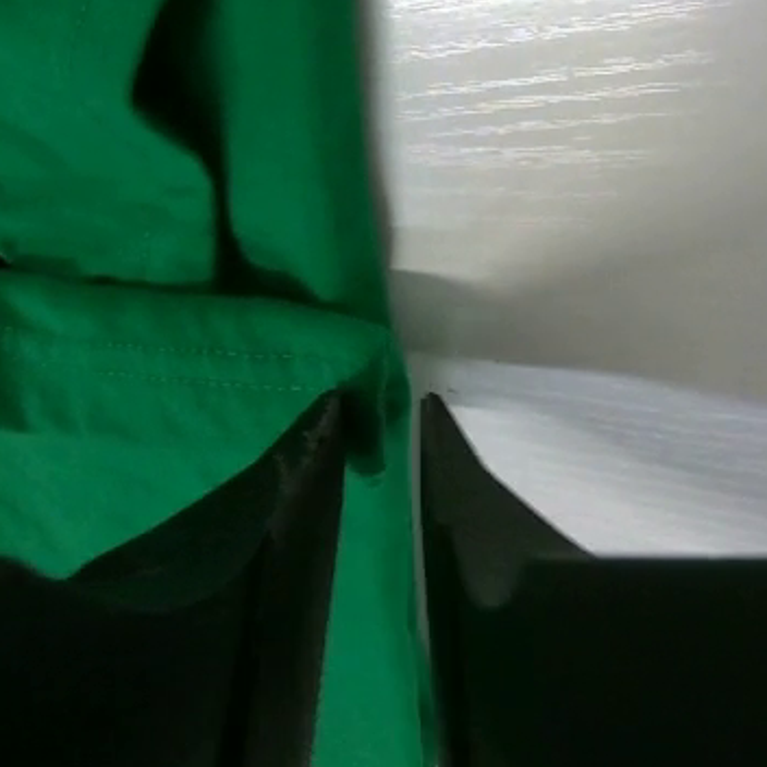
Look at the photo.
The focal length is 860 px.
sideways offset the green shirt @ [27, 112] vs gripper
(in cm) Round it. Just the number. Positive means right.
-7

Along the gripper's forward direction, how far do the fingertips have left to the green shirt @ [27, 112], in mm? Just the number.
58

